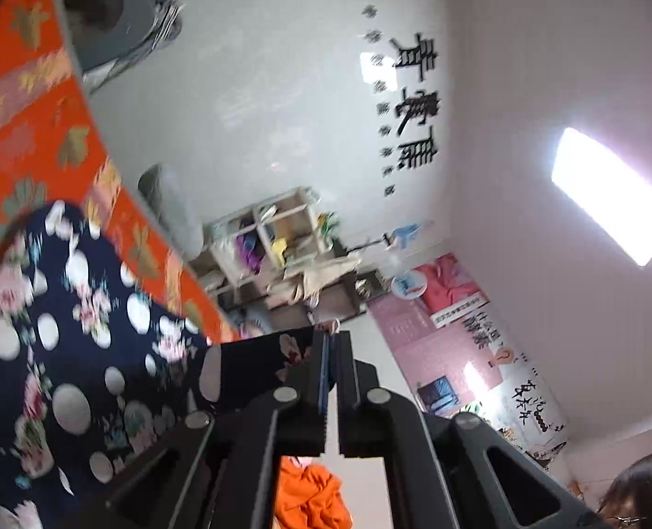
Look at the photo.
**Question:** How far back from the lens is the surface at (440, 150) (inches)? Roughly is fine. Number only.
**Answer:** 60

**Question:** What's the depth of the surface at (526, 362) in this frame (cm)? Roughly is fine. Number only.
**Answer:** 137

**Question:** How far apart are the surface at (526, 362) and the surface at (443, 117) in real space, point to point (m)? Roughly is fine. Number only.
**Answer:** 1.59

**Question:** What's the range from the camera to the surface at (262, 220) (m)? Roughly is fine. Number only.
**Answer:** 1.32

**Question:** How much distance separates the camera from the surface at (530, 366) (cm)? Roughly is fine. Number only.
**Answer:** 135

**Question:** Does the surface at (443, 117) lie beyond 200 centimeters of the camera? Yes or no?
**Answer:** No.

